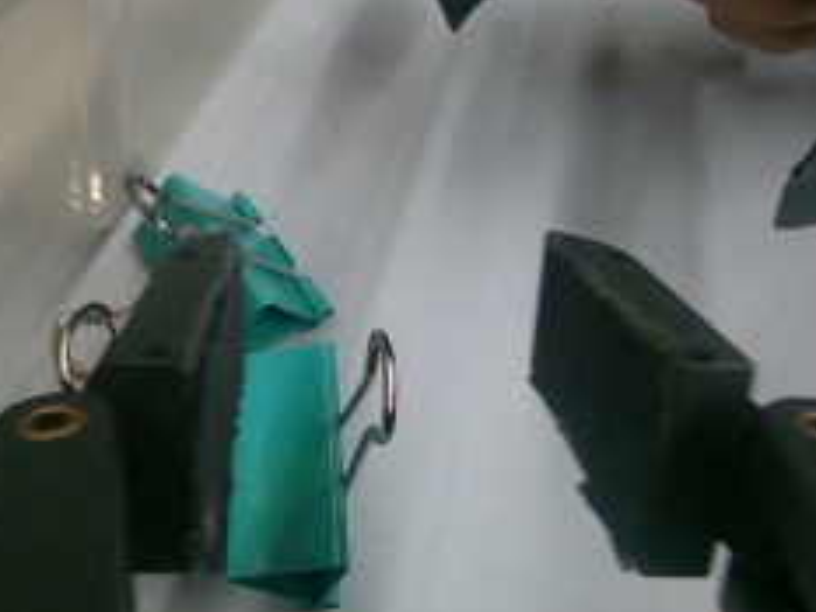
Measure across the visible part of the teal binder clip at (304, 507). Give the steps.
Physical size ≈ 4.5 cm
Edge pixels: (293, 598), (326, 345)
Size in the image = √((326 − 293)² + (598 − 345)²) = 255 px
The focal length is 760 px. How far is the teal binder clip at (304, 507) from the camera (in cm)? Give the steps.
Depth = focal length × physical size / size in the image = 760 × 4.5 / 255 = 13.4 cm
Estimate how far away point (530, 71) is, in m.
0.255
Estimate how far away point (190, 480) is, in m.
0.074
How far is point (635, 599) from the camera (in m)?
0.151
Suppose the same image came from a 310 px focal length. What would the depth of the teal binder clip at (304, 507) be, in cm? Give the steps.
Depth = focal length × physical size / size in the image = 310 × 4.5 / 255 = 5.5 cm
